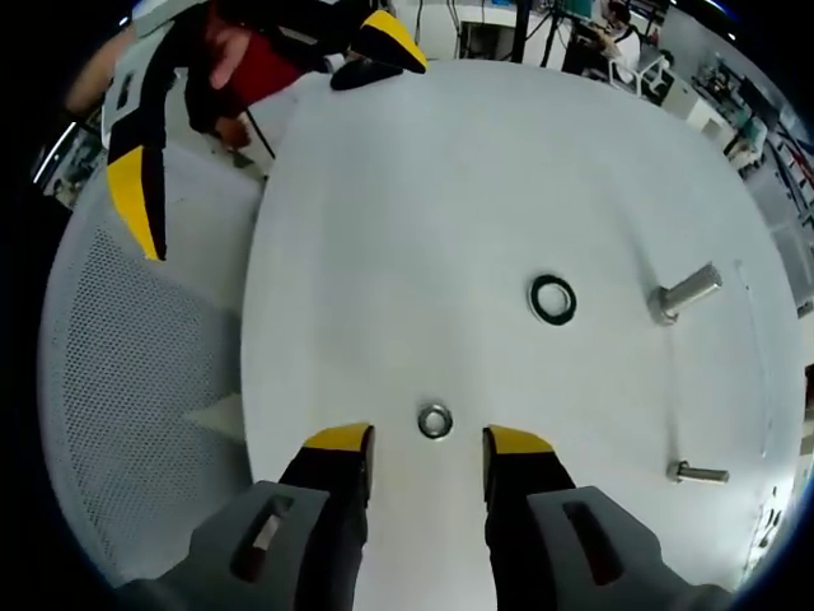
Prompt: Should a person facing the camera turn right to look at the large washer located at (553, 299)?
Response: No.

Prompt: Cutting away the image from the bottom up, is the large washer located at (553, 299) gone before the small washer located at (435, 420)?
Response: No.

